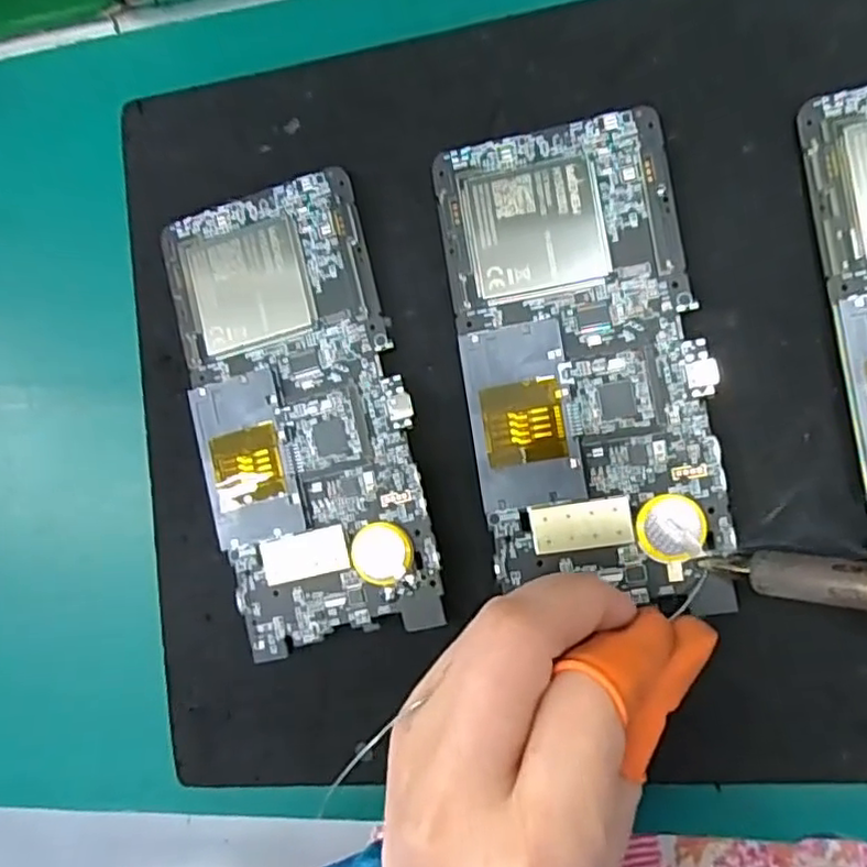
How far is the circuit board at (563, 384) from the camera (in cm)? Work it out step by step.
Edge pixels: (566, 123), (644, 604)
True size: about 15.2 cm
Apparent size = sqrt((644 - 566)^2 + (604 - 123)^2) = 487 px
Focal length: about 690 px
Distance from the camera = focal length * true size / apparent size = 690 * 15.2 / 487 = 21.5 cm
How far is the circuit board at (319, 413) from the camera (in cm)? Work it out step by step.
Edge pixels: (266, 189), (356, 629)
True size: about 15.2 cm
Apparent size = sqrt((356 - 266)^2 + (629 - 189)^2) = 449 px
Distance from the camera = focal length * true size / apparent size = 690 * 15.2 / 449 = 23.4 cm
